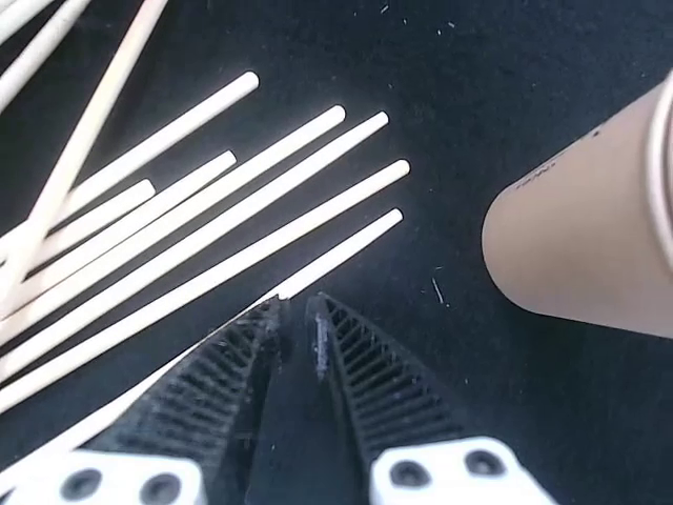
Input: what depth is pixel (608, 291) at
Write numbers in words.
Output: eleven centimetres
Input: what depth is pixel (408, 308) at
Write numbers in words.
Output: sixteen centimetres
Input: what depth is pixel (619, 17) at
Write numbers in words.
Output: nineteen centimetres
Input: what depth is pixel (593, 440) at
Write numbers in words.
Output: seventeen centimetres
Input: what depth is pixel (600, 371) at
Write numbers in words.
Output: seventeen centimetres
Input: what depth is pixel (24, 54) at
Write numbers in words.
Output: fifteen centimetres
